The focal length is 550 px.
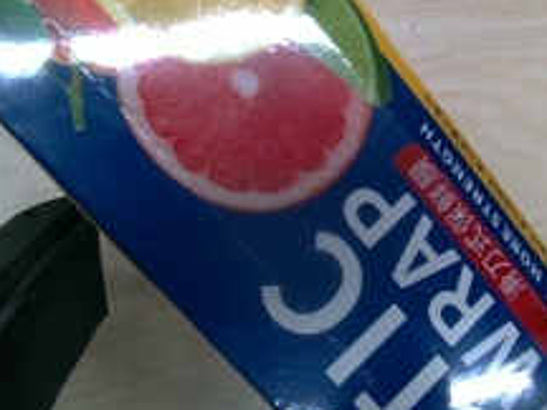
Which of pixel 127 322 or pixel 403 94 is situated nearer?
pixel 403 94

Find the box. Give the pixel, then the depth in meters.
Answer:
[259,130], 0.077 meters

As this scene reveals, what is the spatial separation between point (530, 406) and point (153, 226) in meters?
0.064

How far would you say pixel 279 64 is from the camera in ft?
0.256

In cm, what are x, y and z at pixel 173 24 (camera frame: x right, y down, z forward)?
(-1.4, -2.5, 7.6)

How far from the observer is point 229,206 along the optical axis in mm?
76

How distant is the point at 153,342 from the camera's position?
0.400ft

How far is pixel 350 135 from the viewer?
0.080 metres

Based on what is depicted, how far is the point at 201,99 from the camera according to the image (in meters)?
0.076

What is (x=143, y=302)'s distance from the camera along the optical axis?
0.121m

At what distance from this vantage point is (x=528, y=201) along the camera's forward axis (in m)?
0.155

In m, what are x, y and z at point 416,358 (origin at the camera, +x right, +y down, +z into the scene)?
(0.021, 0.022, 0.081)

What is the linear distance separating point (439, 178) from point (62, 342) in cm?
6.0

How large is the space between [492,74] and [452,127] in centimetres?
7.7

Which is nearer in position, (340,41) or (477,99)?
(340,41)

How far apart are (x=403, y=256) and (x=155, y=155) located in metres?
0.038

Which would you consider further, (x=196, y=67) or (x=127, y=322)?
(x=127, y=322)

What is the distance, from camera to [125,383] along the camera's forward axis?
12.0cm
